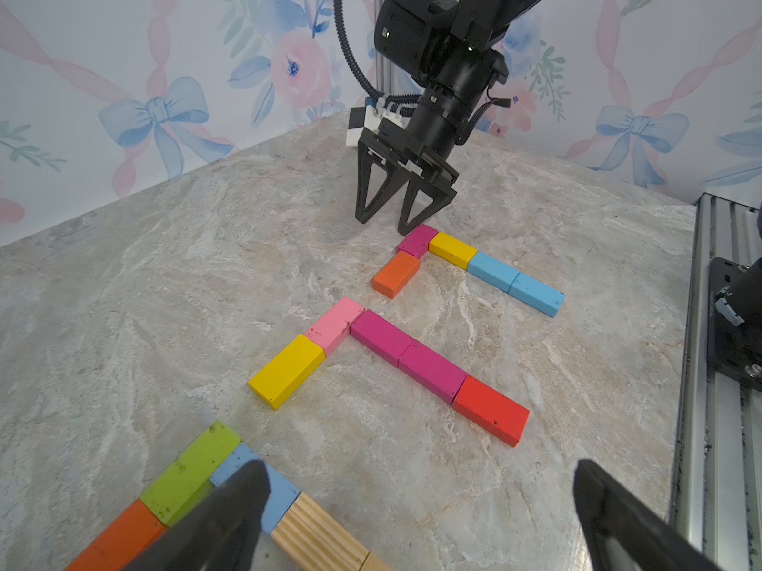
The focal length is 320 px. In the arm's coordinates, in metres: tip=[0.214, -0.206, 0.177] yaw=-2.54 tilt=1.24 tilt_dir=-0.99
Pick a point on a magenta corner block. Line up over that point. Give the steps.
Magenta corner block: at (416, 239)
Going straight down, the gripper lands at: (409, 555)
Gap right in the picture ≈ 0.002 m
Gap up in the picture ≈ 0.303 m
Picture right, in the arm's axes = (cos(yaw), sin(yaw)) = (cos(-2.54), sin(-2.54)) = (-0.824, -0.566)
Picture up, in the arm's axes = (-sin(yaw), cos(yaw)) = (0.566, -0.824)
Move = gap right × picture right + gap up × picture up = 0.002 × (-0.824, -0.566) + 0.303 × (0.566, -0.824) = (0.170, -0.251) m
Target = tip + move = (0.214, -0.206) + (0.170, -0.251) = (0.384, -0.457) m
Length of the move = √(0.170² + (-0.251)²) = 0.303 m
Lined up before moving (within 0.02 m)? 0.303 ≥ 0.02, so no
